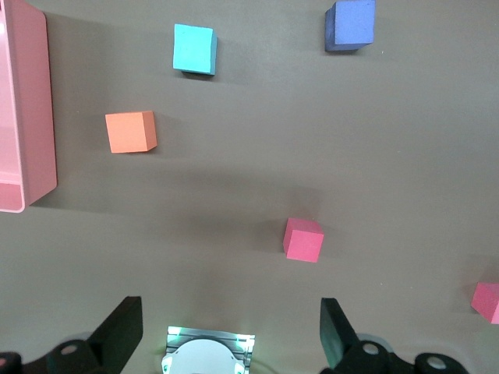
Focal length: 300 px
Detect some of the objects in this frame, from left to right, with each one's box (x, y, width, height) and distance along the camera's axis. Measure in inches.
1. pink plastic bin: [0, 0, 57, 213]; 18.6 in
2. orange cube: [105, 111, 52, 42]; 19.0 in
3. cyan cube: [173, 24, 45, 52]; 17.6 in
4. pink cube: [283, 218, 41, 45]; 21.5 in
5. blue cube: [325, 0, 51, 51]; 17.5 in

